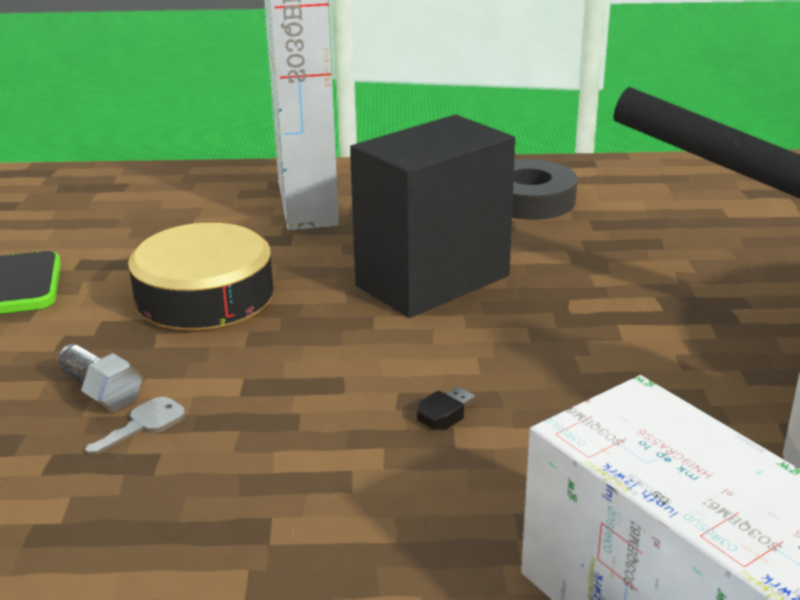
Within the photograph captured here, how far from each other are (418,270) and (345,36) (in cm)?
105.0

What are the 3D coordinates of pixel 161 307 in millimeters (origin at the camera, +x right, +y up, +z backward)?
(-139, -4, -599)

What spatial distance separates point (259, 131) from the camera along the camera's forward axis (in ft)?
10.808

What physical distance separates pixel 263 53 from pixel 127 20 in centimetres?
86.6

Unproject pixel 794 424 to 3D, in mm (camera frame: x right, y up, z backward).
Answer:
(184, -58, -480)

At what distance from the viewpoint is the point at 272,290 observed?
63.6 cm

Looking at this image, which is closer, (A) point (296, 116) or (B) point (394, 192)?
(B) point (394, 192)

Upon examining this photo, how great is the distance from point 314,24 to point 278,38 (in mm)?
25

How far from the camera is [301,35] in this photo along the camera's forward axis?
2.170ft

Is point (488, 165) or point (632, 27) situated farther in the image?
point (632, 27)

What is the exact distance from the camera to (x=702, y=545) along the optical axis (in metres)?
0.336

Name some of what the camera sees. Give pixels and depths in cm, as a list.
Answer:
- box (432, 212): 59.5 cm
- plug (444, 408): 52.0 cm

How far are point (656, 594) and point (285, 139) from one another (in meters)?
0.428

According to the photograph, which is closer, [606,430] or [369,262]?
[606,430]

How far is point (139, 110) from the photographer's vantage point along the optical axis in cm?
349.0

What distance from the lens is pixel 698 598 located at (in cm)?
34.3

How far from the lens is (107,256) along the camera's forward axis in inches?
27.37

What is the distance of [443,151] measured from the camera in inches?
23.41
